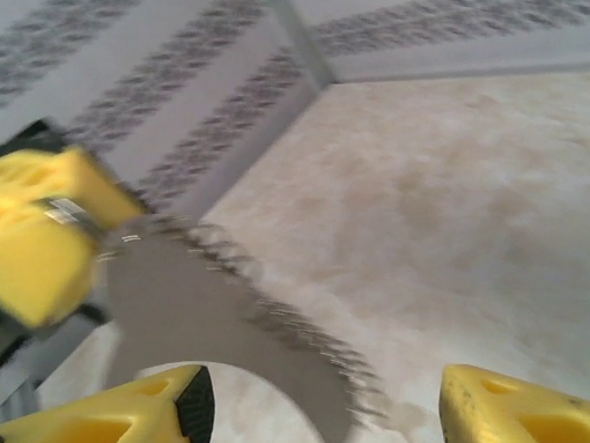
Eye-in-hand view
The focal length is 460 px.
i need the depth for the point at (321, 316)
[millimeters] Just the number. -> 463
Work out whether the point at (576, 329) or the point at (26, 220) is the more distant one. -> point at (576, 329)
Of the point at (386, 104) and the point at (585, 61), which lies nearer to the camera? -> point at (585, 61)
From this vantage point, how far off is the point at (86, 46) (millimeters)? Just the number. -> 682
What depth does the camera see the point at (21, 416) at (millimeters)? Just the number. -> 658
If you stretched a string from the point at (26, 220) straight to the point at (21, 416), how long would it be (millimeters)? Just the number. -> 669
